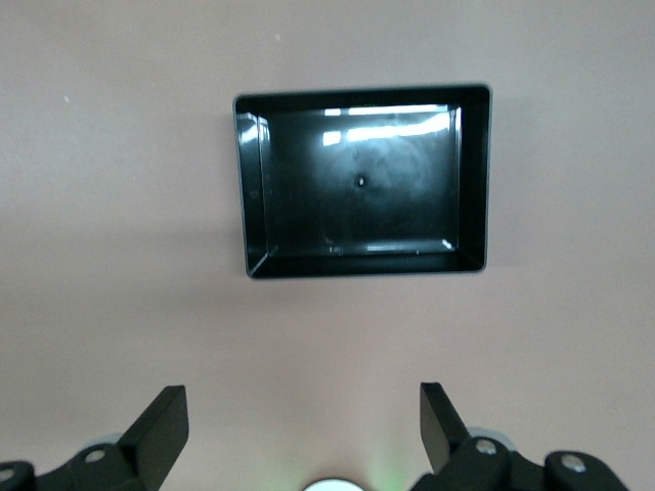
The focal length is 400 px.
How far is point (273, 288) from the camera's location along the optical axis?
647 mm

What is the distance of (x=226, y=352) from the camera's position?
2.205 ft

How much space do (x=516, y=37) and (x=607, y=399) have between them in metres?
0.60

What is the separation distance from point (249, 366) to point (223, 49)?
19.82 inches

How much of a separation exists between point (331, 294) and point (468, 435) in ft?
1.74

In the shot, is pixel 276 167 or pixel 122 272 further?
pixel 122 272

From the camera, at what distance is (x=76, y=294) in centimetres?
66.3

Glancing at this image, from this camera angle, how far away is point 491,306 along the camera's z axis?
0.63 metres

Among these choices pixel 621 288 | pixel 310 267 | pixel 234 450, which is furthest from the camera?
pixel 234 450

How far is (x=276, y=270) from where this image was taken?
57.4 cm

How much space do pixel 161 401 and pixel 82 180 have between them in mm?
610

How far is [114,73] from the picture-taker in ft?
1.93

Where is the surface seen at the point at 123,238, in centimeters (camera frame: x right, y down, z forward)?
(-33.6, -1.3, 64.0)

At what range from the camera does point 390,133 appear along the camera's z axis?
23.20 inches

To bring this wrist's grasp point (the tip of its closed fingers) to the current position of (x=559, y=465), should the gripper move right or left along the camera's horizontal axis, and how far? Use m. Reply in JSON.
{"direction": "right", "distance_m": 0.066}

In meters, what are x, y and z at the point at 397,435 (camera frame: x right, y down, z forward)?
(0.118, 0.329, 0.689)

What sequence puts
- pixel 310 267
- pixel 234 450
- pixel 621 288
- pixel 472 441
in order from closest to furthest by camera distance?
pixel 472 441, pixel 310 267, pixel 621 288, pixel 234 450

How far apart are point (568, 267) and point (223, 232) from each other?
1.790ft

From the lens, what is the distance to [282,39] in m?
0.57

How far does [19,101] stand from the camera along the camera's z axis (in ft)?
1.98

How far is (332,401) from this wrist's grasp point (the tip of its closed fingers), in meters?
0.56

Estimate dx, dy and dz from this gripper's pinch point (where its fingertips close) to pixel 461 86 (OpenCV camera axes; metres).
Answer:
(0.169, -0.254, 0.313)

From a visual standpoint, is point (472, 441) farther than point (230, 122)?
No

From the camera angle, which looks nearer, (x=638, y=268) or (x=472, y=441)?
(x=472, y=441)

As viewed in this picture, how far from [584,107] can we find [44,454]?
42.86 inches

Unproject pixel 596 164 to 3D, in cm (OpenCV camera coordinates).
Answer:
(39.5, -12.3, 58.2)

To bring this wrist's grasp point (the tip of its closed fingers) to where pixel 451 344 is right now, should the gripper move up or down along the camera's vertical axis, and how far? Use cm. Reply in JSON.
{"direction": "down", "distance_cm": 10.0}
